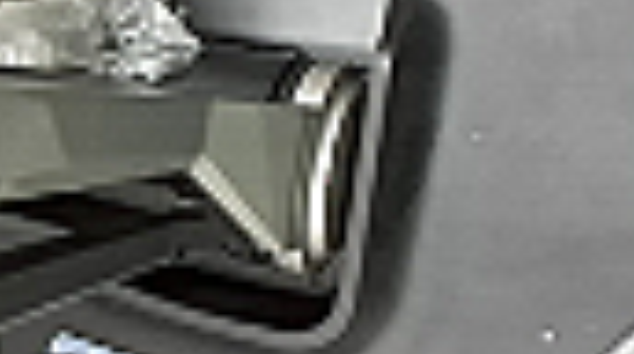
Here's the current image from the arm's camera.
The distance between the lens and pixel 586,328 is 37.4 cm.
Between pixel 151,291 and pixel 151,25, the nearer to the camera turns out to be pixel 151,25.
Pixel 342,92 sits 35.2 cm from the camera.
